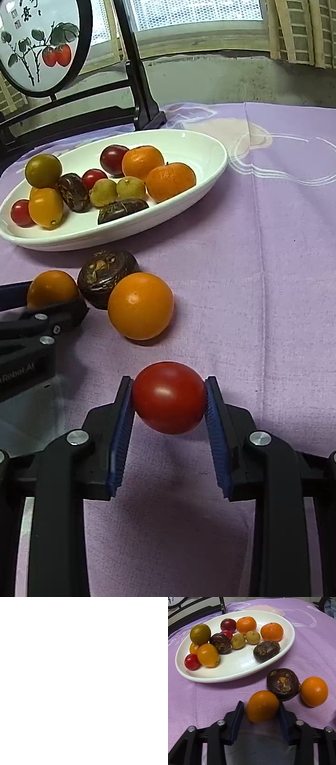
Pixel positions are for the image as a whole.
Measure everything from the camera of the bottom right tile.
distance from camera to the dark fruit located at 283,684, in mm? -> It's roughly 114 mm from the lens.
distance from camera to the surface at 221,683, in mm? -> It's roughly 149 mm from the lens.
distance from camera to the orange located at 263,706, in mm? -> It's roughly 97 mm from the lens.
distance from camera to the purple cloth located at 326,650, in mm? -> It's roughly 161 mm from the lens.
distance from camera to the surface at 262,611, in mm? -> It's roughly 231 mm from the lens.
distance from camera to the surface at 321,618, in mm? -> It's roughly 242 mm from the lens.
